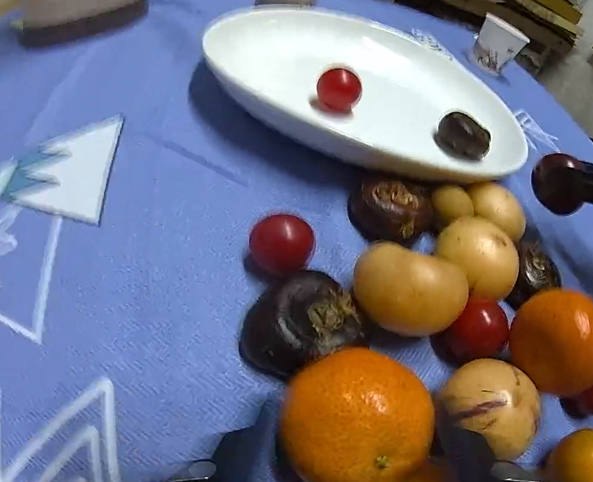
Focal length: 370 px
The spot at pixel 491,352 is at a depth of 132 millimeters.
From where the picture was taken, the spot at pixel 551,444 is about 125 millimeters away.
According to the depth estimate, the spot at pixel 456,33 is 561 millimeters from the camera.
